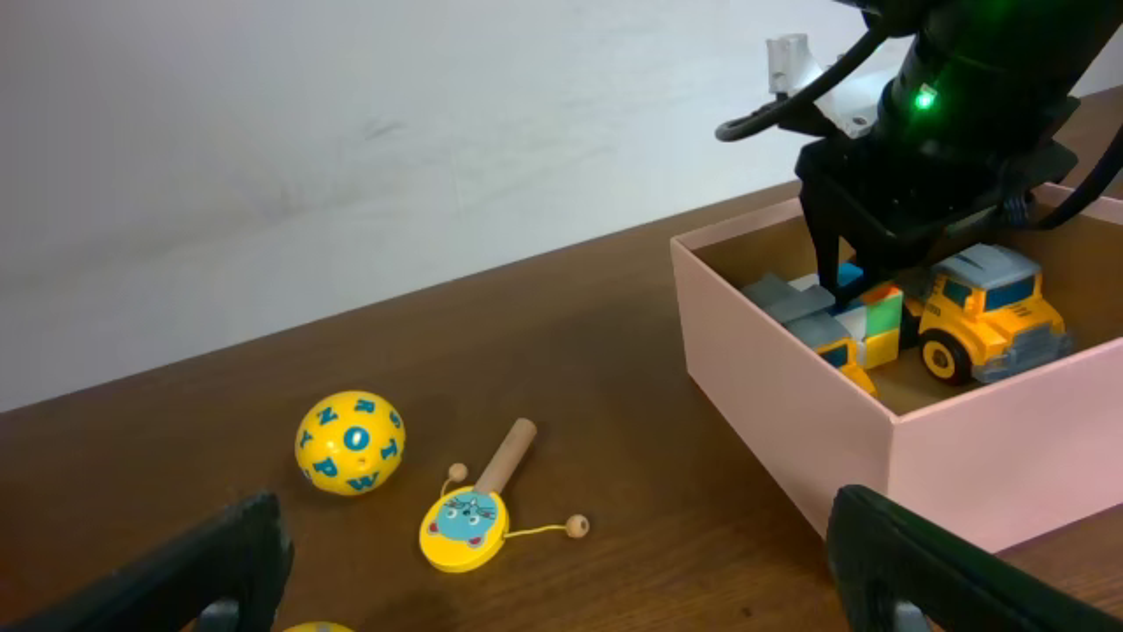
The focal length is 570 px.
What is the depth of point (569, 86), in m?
0.56
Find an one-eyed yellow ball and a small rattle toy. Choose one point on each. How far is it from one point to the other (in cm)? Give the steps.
One-eyed yellow ball: at (353, 429), depth ≈ 33.7 cm
Small rattle toy: at (465, 524), depth ≈ 31.3 cm
Offset in the image plane ≈ 8.5 cm
Depth offset = 33.7 - 31.3 = 2.4 cm
Straight-line distance = √(offset in the image plane² + depth offset²) = √(8.5² + 2.4²) = 8.8 cm
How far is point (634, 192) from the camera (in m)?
0.62
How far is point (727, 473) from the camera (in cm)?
31.5
